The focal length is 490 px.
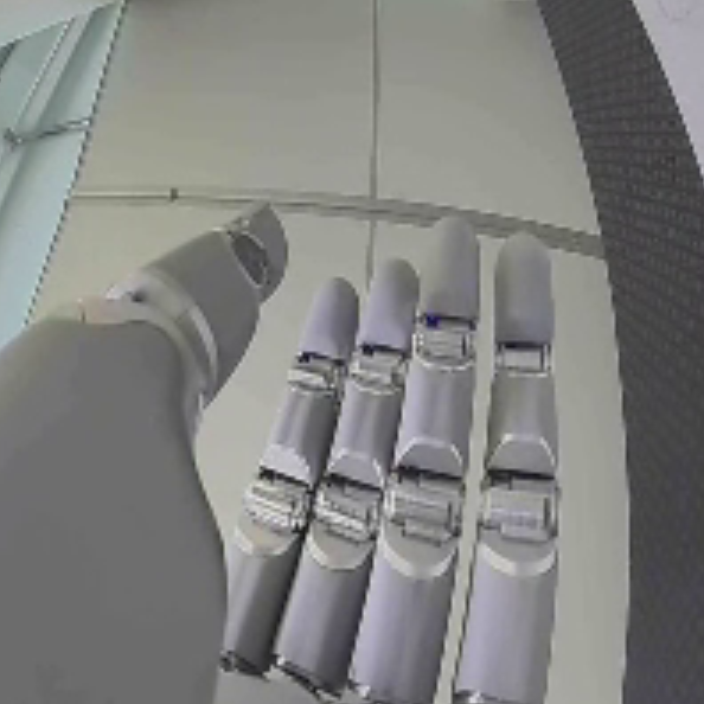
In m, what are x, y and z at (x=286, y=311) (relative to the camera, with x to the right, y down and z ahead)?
(-0.144, -0.073, 1.077)

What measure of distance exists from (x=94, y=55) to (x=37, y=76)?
323mm

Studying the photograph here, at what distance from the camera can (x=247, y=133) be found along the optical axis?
1.26 m

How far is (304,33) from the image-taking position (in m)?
1.41

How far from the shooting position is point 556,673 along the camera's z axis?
33.36 inches

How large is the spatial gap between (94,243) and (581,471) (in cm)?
124.1

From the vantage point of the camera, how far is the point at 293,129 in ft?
4.17

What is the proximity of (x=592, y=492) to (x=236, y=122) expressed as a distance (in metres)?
1.14

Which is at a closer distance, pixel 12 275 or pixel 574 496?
pixel 574 496

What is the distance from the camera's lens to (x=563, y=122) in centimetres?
132.4

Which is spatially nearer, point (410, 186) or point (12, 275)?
point (410, 186)

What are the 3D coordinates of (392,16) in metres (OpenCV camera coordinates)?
(0.178, -0.839, 1.451)

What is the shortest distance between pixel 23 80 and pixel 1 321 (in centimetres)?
110.3

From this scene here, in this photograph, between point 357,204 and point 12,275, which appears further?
point 12,275

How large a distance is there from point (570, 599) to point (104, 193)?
1.37 m

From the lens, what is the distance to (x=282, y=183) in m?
1.21

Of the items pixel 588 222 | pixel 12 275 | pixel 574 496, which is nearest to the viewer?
pixel 574 496

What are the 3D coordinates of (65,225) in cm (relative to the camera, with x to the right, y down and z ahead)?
(-75.9, -29.4, 114.1)

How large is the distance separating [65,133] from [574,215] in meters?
1.93

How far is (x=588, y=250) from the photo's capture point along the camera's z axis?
3.933 ft

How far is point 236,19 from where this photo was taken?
1.44 meters

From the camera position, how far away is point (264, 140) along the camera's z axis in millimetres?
1256

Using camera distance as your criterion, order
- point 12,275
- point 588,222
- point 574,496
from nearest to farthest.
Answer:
point 574,496 → point 588,222 → point 12,275
